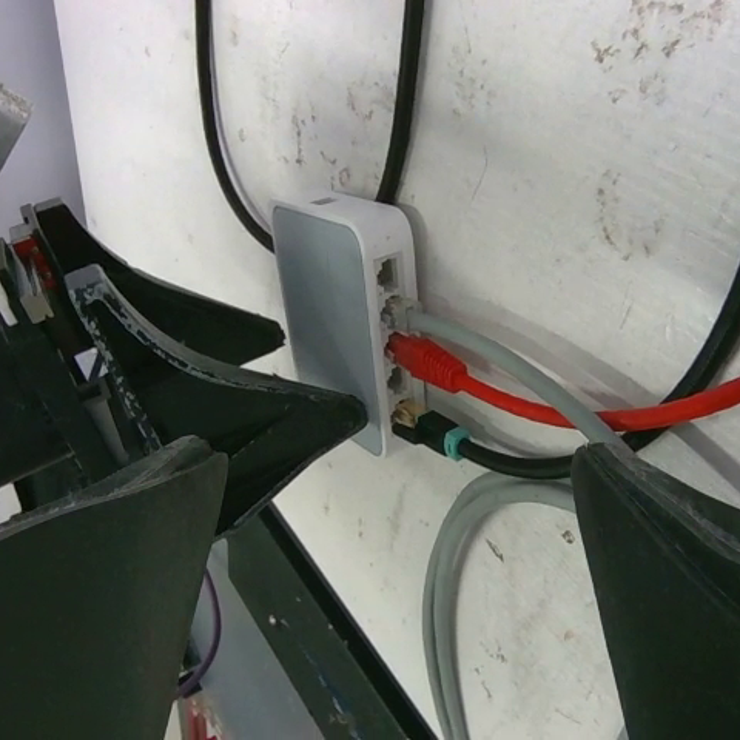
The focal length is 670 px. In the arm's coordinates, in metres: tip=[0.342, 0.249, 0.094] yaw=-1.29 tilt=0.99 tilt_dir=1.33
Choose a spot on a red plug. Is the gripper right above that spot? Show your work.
Red plug: pixel (420, 355)
Spot straight below the gripper: (622, 360)
Error right in the image ≈ -0.074 m
Error up in the image ≈ -0.020 m
Image right, in the arm's axes = (cos(yaw), sin(yaw)) = (cos(-1.29), sin(-1.29)) = (0.277, -0.961)
Image up, in the arm's axes = (-sin(yaw), cos(yaw)) = (0.961, 0.277)
Move = error right × image right + error up × image up = -0.074 × (0.277, -0.961) + (-0.020) × (0.961, 0.277) = (-0.040, 0.066) m
New position = tip + move = (0.342, 0.249) + (-0.040, 0.066) = (0.302, 0.315) m
Length of the move = √((-0.040)² + 0.066²) = 0.077 m
Lined up (within 0.02 m)? 0.077 ≥ 0.02, so no
